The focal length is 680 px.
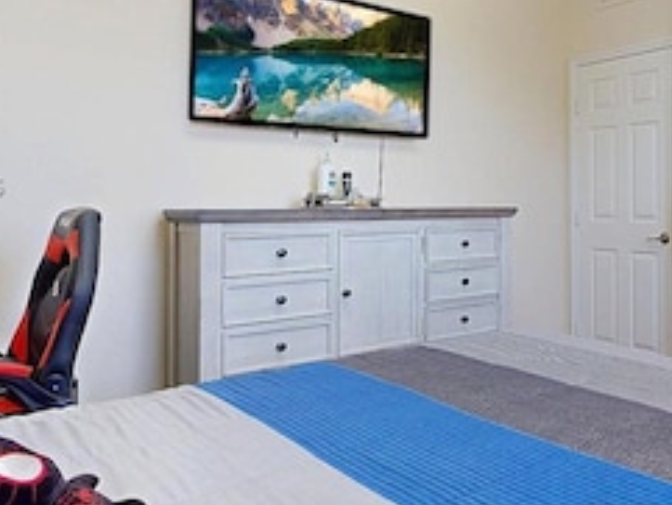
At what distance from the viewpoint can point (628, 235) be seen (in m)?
3.86

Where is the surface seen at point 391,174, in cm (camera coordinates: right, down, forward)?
(34, -43, 376)

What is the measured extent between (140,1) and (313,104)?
2.78 feet

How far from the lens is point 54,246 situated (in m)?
2.46

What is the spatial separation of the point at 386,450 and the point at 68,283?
136 centimetres

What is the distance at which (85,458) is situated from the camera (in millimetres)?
1283

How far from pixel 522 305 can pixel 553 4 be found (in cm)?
199

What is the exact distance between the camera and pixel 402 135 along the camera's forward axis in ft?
12.3

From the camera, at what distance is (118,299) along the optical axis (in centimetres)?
324

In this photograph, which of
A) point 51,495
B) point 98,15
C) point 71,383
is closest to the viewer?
point 51,495

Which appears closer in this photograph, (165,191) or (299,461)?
(299,461)

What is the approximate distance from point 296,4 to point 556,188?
6.48 feet

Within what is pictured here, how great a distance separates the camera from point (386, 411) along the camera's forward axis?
54.8 inches

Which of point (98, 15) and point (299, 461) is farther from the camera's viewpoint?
point (98, 15)

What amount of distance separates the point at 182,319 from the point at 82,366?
1.34 ft

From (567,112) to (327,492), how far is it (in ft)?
12.4

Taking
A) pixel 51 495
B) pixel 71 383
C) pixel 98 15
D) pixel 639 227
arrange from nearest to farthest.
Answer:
1. pixel 51 495
2. pixel 71 383
3. pixel 98 15
4. pixel 639 227

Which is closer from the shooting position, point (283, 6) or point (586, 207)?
point (283, 6)

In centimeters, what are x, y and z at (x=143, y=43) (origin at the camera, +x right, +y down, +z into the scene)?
(-75, -90, 319)

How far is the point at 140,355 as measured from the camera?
329 cm

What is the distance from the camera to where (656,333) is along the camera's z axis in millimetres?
3687

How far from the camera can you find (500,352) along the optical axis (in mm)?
1817

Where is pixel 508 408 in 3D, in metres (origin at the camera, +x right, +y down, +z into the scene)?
(0.36, 0.31, 1.36)
